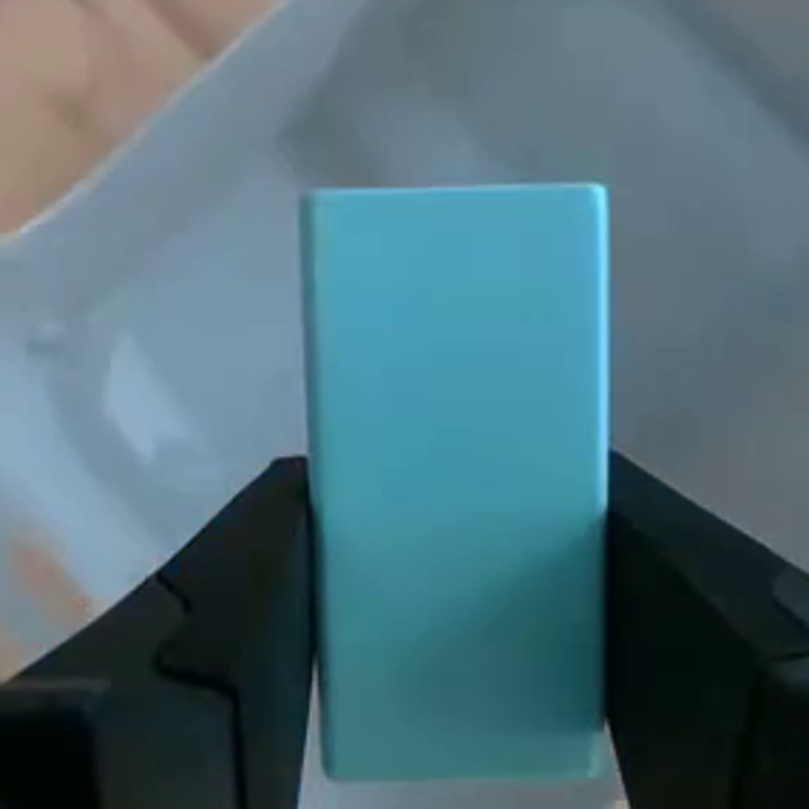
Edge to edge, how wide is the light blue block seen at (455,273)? My estimate is 2.8 centimeters.
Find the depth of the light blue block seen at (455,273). About 8.9 centimeters.
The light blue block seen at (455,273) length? I'd say 5.8 centimeters.
